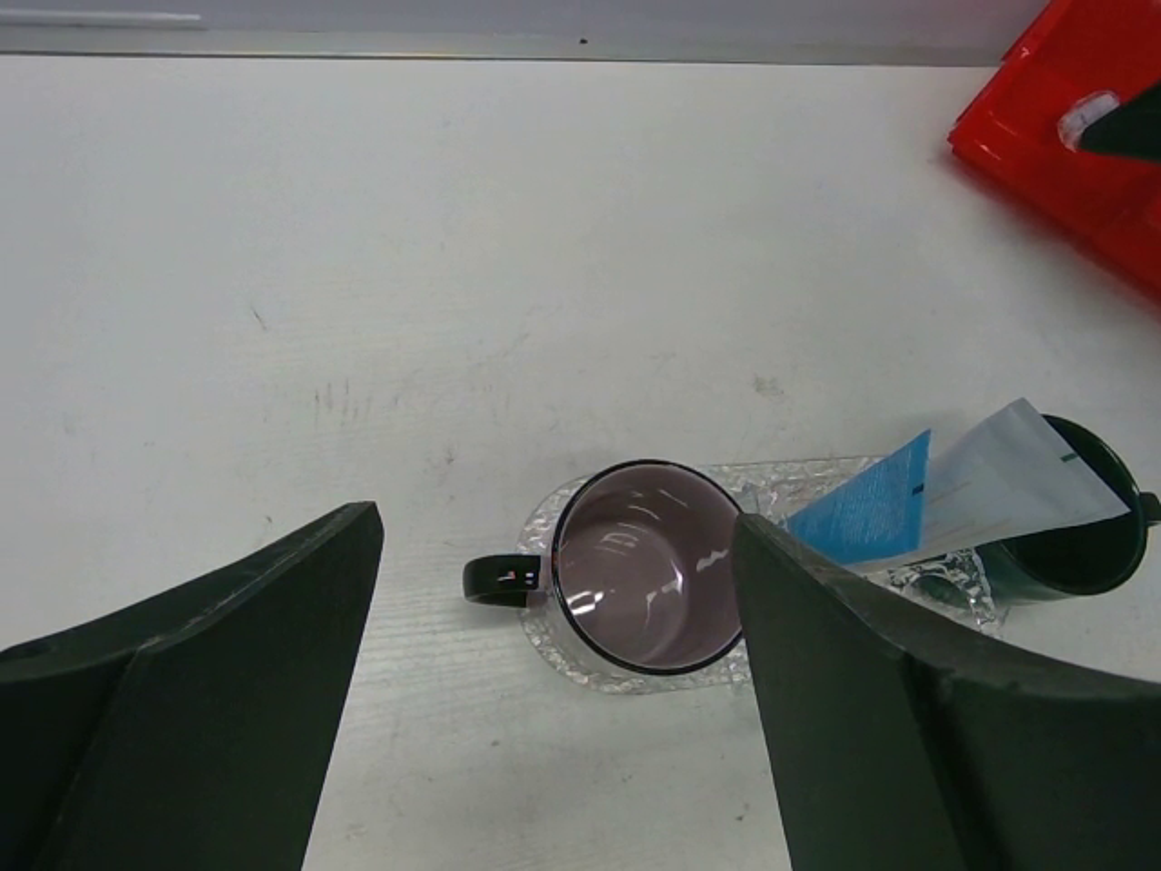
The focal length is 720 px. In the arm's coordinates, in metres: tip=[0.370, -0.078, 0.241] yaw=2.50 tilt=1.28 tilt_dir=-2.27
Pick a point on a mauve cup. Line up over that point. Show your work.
Mauve cup: pixel (648, 572)
Where the gripper would land: (492, 648)
Gap right in the picture ≈ 0.077 m
Gap up in the picture ≈ 0.039 m
Picture right, in the arm's axes = (cos(yaw), sin(yaw)) = (cos(2.50), sin(2.50)) = (-0.801, 0.598)
Picture up, in the arm's axes = (-sin(yaw), cos(yaw)) = (-0.598, -0.801)
Move = gap right · picture right + gap up · picture up = 0.077 · (-0.801, 0.598) + 0.039 · (-0.598, -0.801) = (-0.085, 0.015) m
Goal = tip + move = (0.370, -0.078) + (-0.085, 0.015) = (0.285, -0.063) m
Length of the move = √((-0.085)² + 0.015²) = 0.086 m
Lined up already (within 0.02 m)? 0.086 ≥ 0.02, so no
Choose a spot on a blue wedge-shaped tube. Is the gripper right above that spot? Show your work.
Blue wedge-shaped tube: pixel (862, 527)
Where the gripper would land: (492, 648)
Gap right in the picture ≈ 0.132 m
Gap up in the picture ≈ 0.035 m
Picture right, in the arm's axes = (cos(yaw), sin(yaw)) = (cos(2.50), sin(2.50)) = (-0.801, 0.598)
Picture up, in the arm's axes = (-sin(yaw), cos(yaw)) = (-0.598, -0.801)
Move = gap right · picture right + gap up · picture up = 0.132 · (-0.801, 0.598) + 0.035 · (-0.598, -0.801) = (-0.127, 0.051) m
Goal = tip + move = (0.370, -0.078) + (-0.127, 0.051) = (0.243, -0.027) m
Length of the move = √((-0.127)² + 0.051²) = 0.137 m
Lined up (within 0.02 m)? 0.137 ≥ 0.02, so no
